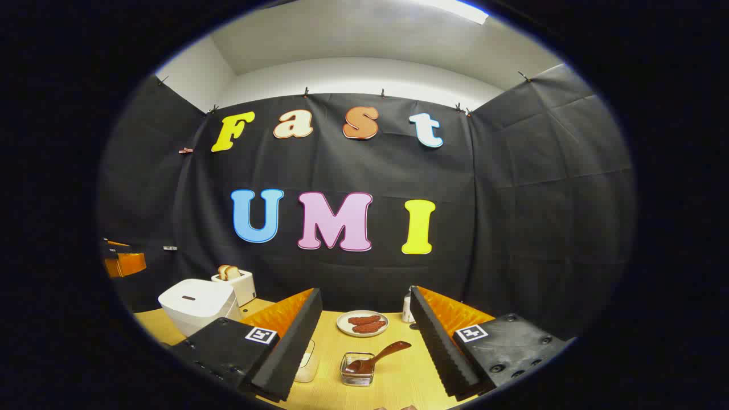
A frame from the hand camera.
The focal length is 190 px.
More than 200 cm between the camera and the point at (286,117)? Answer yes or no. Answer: No.
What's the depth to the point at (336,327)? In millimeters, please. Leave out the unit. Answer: 562
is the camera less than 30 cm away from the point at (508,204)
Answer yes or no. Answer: No.
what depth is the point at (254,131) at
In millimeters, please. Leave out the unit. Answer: 857
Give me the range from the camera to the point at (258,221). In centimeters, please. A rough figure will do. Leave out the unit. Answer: 83
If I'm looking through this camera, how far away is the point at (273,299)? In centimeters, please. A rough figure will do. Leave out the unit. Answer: 79
